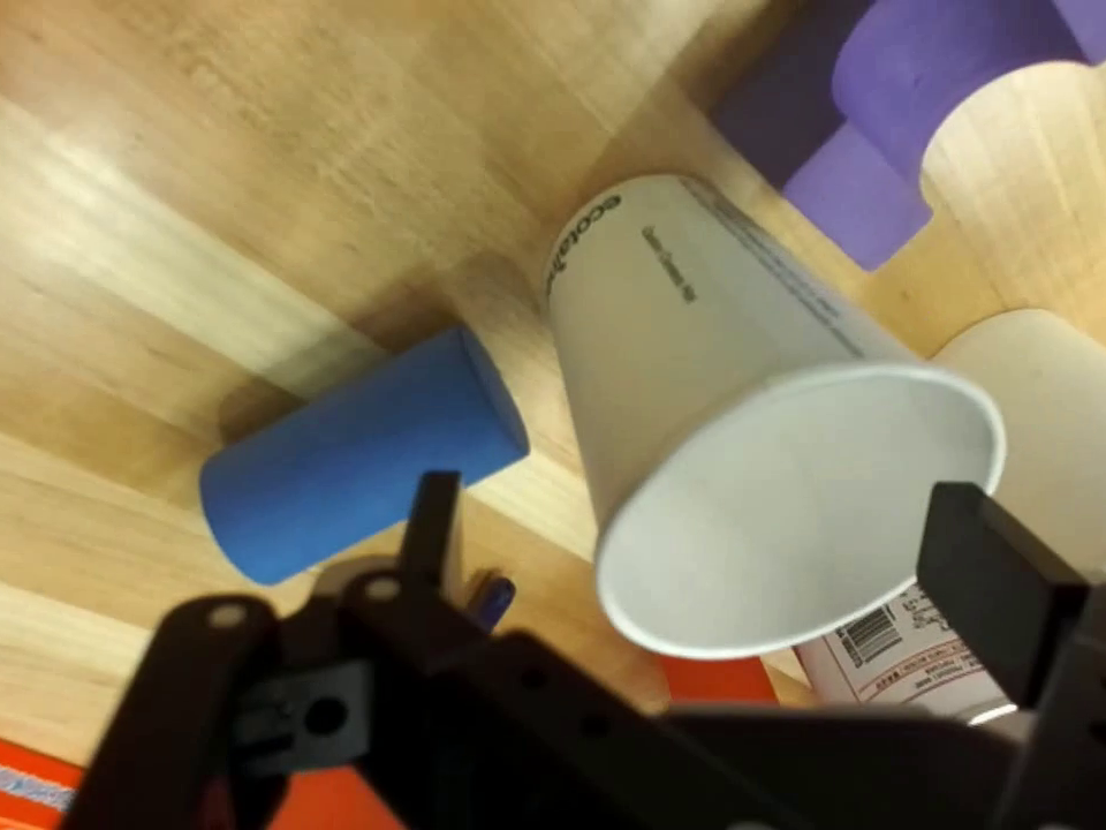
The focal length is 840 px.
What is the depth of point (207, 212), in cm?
18.7
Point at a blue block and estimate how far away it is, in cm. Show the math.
Pixel: (312, 482)
Opposite edges: (325, 394), (392, 523)
Apparent size = √((392 − 325)² + (523 − 394)²) = 145 px
Actual size ≈ 3.5 cm
Distance = focal length × actual size / apparent size = 840 × 3.5 / 145 = 20.3 cm
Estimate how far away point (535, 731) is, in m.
0.081
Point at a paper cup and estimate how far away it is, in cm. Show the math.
Pixel: (773, 430)
Opposite edges: (553, 325), (904, 589)
Apparent size = √((904 − 553)² + (589 − 325)²) = 439 px
Actual size ≈ 9.2 cm
Distance = focal length × actual size / apparent size = 840 × 9.2 / 439 = 17.6 cm
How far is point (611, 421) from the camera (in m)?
0.147
